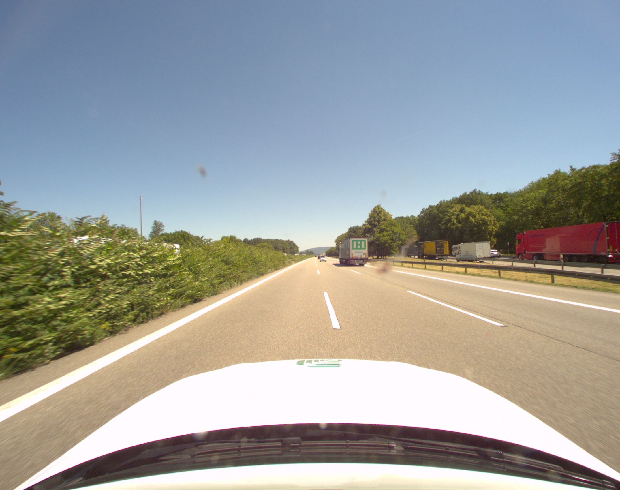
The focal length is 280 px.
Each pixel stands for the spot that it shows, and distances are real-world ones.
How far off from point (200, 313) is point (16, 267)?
401cm

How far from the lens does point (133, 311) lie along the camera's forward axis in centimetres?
652

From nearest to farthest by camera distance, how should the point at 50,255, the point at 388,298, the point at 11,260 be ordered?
the point at 11,260
the point at 50,255
the point at 388,298

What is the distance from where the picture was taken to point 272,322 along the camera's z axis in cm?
634

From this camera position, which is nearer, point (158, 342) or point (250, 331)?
point (158, 342)

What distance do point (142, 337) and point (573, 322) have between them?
9.00 m

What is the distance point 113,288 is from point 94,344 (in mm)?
1498

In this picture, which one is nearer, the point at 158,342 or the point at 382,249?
the point at 158,342

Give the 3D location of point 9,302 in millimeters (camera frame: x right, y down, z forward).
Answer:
(-4227, 798, 3998)

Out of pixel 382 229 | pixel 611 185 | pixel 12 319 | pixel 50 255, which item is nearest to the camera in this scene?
pixel 12 319

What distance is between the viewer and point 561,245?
30527 mm

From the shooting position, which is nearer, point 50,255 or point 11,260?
point 11,260

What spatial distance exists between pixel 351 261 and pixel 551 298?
2924 cm

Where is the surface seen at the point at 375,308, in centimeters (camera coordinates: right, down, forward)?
(189, 182, 801)

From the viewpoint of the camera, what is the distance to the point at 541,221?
49.2m

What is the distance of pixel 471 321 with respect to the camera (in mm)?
6245

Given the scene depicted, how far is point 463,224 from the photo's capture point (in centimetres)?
7465

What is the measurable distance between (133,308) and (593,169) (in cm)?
4758

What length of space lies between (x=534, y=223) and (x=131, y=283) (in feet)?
191

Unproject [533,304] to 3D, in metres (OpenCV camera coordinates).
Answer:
(6.58, 1.73, 8.05)

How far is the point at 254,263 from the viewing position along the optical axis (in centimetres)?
2098

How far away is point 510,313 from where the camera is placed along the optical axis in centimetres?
699

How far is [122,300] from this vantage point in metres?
6.09
